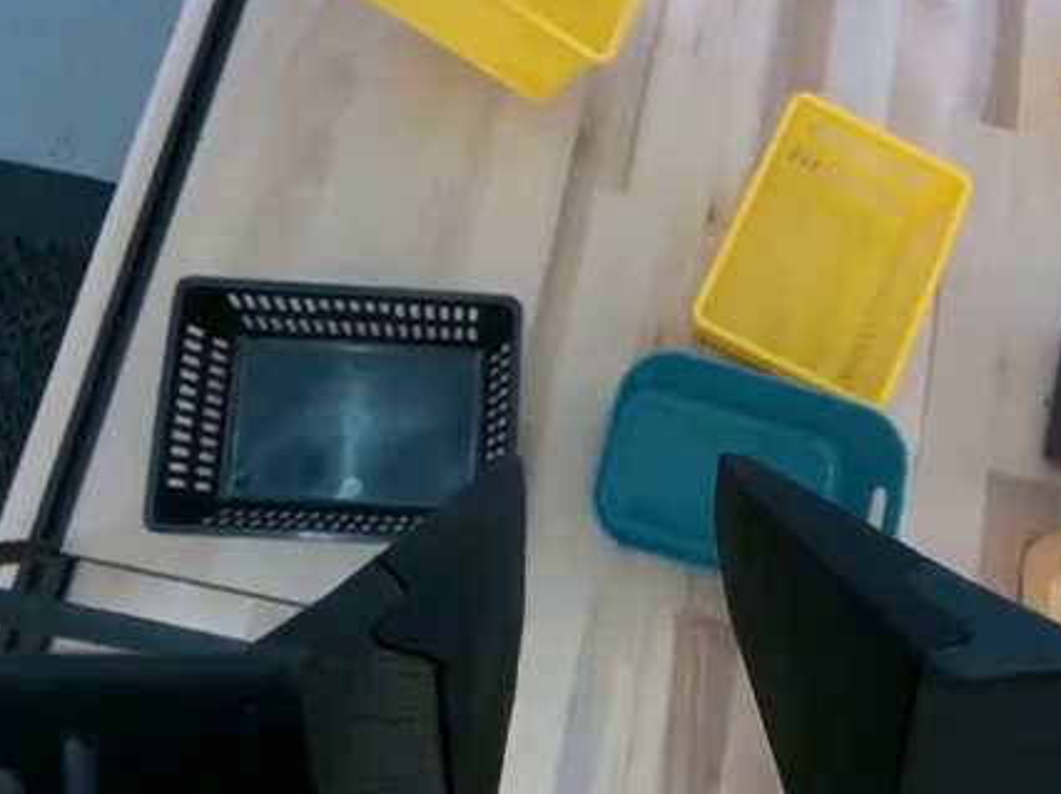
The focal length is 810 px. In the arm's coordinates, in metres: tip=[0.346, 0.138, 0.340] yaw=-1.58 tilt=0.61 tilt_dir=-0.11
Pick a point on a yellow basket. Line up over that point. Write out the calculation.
Yellow basket: at (840, 237)
Where the gripper would land: (520, 551)
Offset right in the picture ≈ 0.197 m
Offset up in the picture ≈ 0.190 m
Picture right, in the arm's axes = (cos(yaw), sin(yaw)) = (cos(-1.58), sin(-1.58)) = (-0.009, -1.000)
Picture up, in the arm's axes = (-sin(yaw), cos(yaw)) = (1.000, -0.009)
Move = offset right × picture right + offset up × picture up = 0.197 × (-0.009, -1.000) + 0.190 × (1.000, -0.009) = (0.188, -0.199) m
Target = tip + move = (0.346, 0.138) + (0.188, -0.199) = (0.534, -0.061) m
Distance to move = √(0.188² + (-0.199)²) = 0.274 m
Lined up to begin with (within 0.02 m)? 0.274 ≥ 0.02, so no
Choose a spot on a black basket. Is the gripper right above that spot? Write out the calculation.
Black basket: at (342, 387)
Where the gripper would land: (520, 551)
Offset right in the picture ≈ -0.095 m
Offset up in the picture ≈ 0.081 m
Picture right, in the arm's axes = (cos(yaw), sin(yaw)) = (cos(-1.58), sin(-1.58)) = (-0.009, -1.000)
Picture up, in the arm's axes = (-sin(yaw), cos(yaw)) = (1.000, -0.009)
Move = offset right × picture right + offset up × picture up = -0.095 × (-0.009, -1.000) + 0.081 × (1.000, -0.009) = (0.082, 0.094) m
Target = tip + move = (0.346, 0.138) + (0.082, 0.094) = (0.428, 0.232) m
Distance to move = √(0.082² + 0.094²) = 0.125 m
Lined up (within 0.02 m)? 0.125 ≥ 0.02, so no
